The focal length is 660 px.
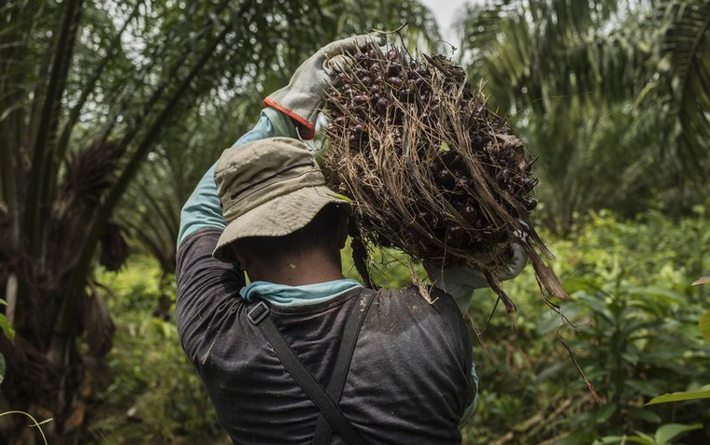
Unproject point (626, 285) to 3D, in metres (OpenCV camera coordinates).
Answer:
(1.16, 0.27, 2.86)

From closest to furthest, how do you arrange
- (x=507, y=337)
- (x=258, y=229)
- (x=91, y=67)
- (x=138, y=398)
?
1. (x=258, y=229)
2. (x=91, y=67)
3. (x=507, y=337)
4. (x=138, y=398)

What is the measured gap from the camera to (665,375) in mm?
2812

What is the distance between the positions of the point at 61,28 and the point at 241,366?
220 cm

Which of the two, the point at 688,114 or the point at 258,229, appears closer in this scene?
the point at 258,229

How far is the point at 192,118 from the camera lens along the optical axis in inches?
167

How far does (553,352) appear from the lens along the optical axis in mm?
3734

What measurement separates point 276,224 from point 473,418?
2.46 meters

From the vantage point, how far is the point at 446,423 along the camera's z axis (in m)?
1.35

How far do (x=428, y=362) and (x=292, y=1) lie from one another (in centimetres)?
246

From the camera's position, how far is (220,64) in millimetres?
3365

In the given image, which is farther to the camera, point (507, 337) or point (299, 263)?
point (507, 337)

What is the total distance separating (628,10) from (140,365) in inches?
193

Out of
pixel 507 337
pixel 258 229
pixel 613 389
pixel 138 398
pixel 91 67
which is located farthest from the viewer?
pixel 138 398

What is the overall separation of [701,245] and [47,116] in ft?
14.7

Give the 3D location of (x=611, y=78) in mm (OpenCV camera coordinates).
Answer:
(1825, -1023, 4717)

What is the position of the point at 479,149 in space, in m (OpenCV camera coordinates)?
(0.26, -0.15, 1.36)

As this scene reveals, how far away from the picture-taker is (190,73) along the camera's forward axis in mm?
3214

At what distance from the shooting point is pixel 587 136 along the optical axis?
10855 millimetres

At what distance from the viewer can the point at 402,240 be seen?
1385 millimetres

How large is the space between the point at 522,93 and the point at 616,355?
2.31 metres

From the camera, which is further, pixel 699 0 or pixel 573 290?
pixel 699 0

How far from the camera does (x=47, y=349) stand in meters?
3.28
